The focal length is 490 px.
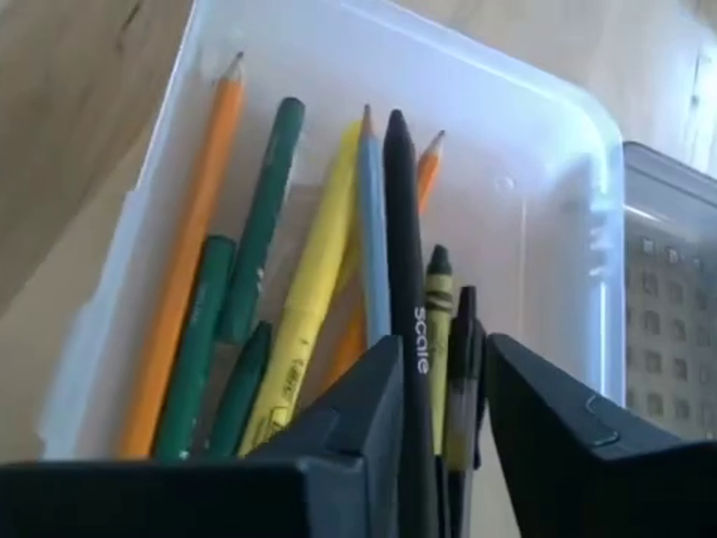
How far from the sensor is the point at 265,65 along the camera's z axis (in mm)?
155

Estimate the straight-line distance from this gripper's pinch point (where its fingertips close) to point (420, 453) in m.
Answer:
0.036

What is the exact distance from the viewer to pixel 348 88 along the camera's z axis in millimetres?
164

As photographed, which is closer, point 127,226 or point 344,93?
point 127,226

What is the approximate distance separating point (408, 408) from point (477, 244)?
0.068 m

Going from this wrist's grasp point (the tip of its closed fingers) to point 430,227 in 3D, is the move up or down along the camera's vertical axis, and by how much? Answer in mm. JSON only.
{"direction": "up", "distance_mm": 33}

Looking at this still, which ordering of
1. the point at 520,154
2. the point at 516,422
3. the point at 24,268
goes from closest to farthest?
the point at 516,422 < the point at 24,268 < the point at 520,154

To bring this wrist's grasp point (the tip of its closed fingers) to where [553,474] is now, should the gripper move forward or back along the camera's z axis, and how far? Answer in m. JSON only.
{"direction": "back", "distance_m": 0.043}

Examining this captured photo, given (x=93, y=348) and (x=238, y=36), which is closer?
(x=93, y=348)

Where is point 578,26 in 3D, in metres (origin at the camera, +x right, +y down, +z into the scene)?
(0.107, -0.118, 0.226)

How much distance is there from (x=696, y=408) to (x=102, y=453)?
217 mm

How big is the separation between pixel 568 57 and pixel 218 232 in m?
0.181

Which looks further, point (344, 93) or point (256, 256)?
point (344, 93)

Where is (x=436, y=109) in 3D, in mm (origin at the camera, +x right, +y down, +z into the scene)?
(29, -59, 176)

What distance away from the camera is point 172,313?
124mm

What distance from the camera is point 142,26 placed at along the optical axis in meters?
0.145

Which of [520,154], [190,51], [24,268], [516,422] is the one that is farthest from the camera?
[520,154]

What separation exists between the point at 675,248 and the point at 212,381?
0.205 meters

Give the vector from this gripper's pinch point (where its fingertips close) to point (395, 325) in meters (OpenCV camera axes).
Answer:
(-0.009, -0.004, 0.025)

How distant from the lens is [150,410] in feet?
0.383

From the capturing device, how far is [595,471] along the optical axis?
5.4 cm

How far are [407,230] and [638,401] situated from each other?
0.122 m

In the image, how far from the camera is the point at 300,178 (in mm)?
151

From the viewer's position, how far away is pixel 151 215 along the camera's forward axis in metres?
0.135

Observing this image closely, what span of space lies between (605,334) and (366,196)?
0.283ft

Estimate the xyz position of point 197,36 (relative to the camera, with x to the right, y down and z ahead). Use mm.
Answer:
(-48, -70, 150)

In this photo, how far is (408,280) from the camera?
5.36 inches
